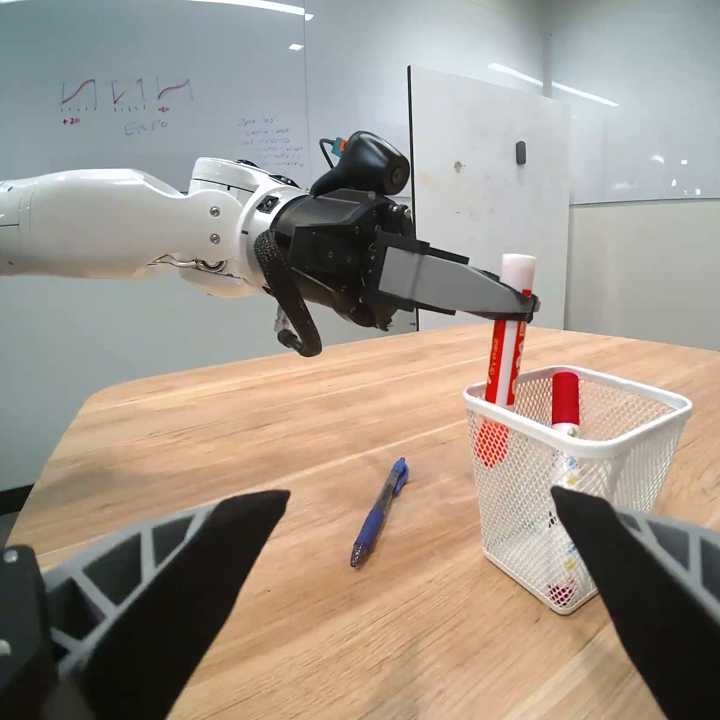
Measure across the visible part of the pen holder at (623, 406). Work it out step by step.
Actual size: about 13.6 cm
Opposite edges: (510, 576), (589, 370)
Size in pixels = sqrt((589 - 510)^2 + (576 - 370)^2) = 221 px
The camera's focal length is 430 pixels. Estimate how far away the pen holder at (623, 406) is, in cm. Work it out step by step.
Distance from the camera = focal length * actual size / size in pixels = 430 * 13.6 / 221 = 26.5 cm
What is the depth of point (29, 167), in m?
1.310
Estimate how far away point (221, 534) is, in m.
0.084
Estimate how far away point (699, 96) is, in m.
2.011
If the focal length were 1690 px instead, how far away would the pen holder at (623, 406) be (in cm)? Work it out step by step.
Distance from the camera = focal length * actual size / size in pixels = 1690 * 13.6 / 221 = 104.0 cm
